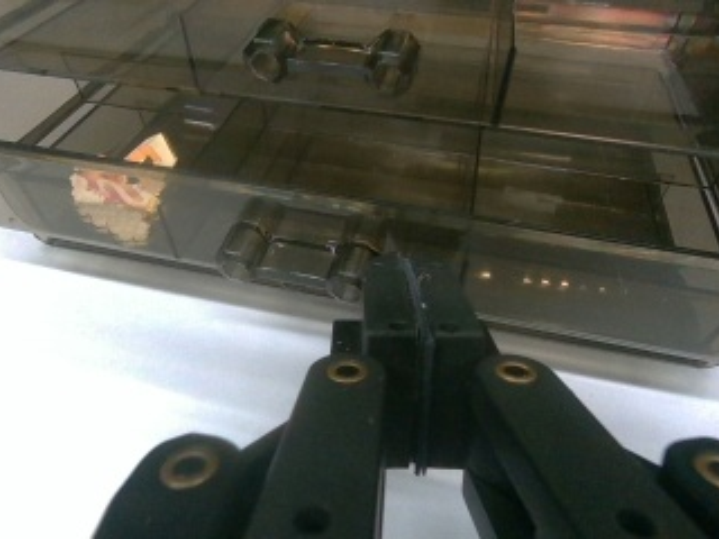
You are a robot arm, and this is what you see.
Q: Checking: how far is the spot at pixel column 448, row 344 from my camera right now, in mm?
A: 75 millimetres
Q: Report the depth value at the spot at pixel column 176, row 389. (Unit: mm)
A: 145 millimetres
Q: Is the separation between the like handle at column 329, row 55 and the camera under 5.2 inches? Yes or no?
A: Yes
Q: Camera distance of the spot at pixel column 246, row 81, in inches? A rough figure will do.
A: 4 inches
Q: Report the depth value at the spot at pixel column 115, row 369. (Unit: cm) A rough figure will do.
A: 15 centimetres
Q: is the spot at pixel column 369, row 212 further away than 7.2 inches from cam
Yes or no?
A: No
